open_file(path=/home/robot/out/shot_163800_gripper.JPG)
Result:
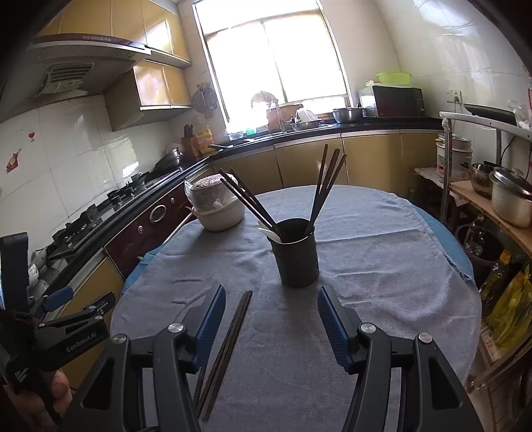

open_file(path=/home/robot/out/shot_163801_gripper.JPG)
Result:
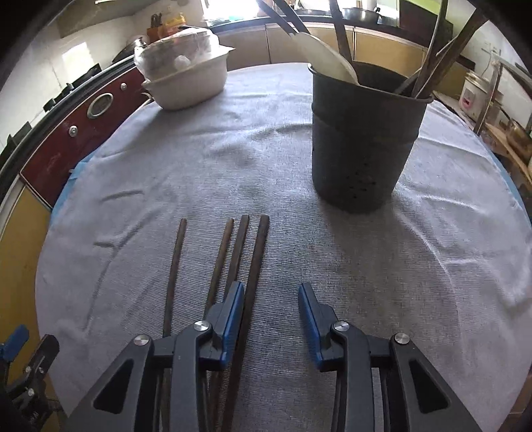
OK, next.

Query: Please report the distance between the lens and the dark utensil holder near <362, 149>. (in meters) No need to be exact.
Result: 0.10
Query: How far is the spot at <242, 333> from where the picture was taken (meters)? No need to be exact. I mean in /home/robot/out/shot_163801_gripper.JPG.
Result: 0.12
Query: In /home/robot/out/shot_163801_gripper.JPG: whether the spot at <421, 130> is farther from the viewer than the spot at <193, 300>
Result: yes
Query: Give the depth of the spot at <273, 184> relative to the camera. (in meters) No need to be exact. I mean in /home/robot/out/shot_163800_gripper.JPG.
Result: 1.30
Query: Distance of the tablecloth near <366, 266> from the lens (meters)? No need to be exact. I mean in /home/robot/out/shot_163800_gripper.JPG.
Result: 0.36
